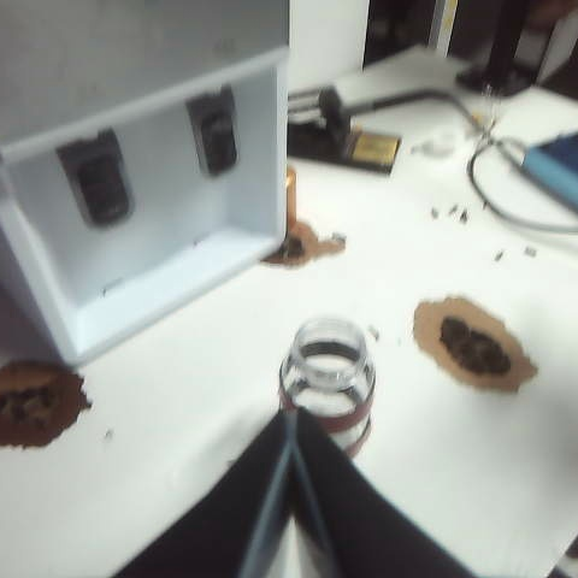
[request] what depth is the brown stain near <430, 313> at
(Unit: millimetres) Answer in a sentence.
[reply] Measured from the camera, the brown stain near <430, 313> is 524mm away.
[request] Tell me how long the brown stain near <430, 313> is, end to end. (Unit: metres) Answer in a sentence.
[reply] In the real world, the longest dimension of the brown stain near <430, 313> is about 0.113m.
